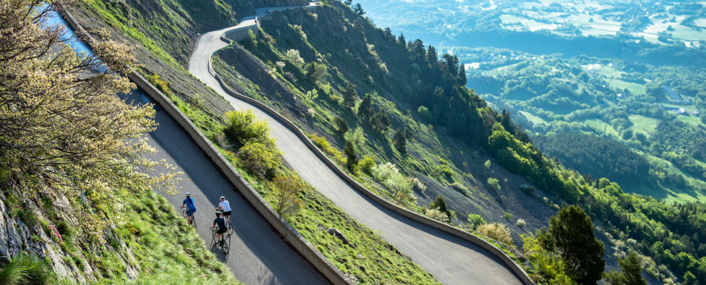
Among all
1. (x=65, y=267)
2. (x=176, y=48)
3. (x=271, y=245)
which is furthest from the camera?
(x=176, y=48)

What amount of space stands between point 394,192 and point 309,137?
36.3 feet

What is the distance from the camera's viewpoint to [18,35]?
29.1 ft

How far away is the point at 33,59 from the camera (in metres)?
9.88

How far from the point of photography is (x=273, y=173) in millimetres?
22266

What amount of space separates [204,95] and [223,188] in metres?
16.2

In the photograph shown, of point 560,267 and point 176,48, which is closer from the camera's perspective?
point 560,267

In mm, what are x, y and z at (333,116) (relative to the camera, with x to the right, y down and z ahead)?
(-3196, -4311, 57344)

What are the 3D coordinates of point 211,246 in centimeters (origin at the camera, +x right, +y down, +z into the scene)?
(-578, 426, 1430)

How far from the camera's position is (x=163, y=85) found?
81.3ft

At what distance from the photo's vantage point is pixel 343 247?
749 inches

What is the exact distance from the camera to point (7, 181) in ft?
26.2

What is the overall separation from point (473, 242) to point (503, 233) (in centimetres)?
614

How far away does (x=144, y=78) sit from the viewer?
79.8 ft

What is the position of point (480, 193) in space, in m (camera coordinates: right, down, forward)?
(25.46, 10.17, 69.69)

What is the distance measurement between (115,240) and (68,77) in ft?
15.7

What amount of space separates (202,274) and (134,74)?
17.6 meters

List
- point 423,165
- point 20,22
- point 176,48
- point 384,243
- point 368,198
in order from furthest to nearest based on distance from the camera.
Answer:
point 423,165 → point 176,48 → point 368,198 → point 384,243 → point 20,22

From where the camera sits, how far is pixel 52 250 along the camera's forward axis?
25.3 ft

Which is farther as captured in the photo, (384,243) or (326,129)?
(326,129)

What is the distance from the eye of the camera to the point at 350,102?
2633 inches

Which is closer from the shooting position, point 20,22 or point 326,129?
point 20,22

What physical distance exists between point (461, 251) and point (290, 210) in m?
14.5
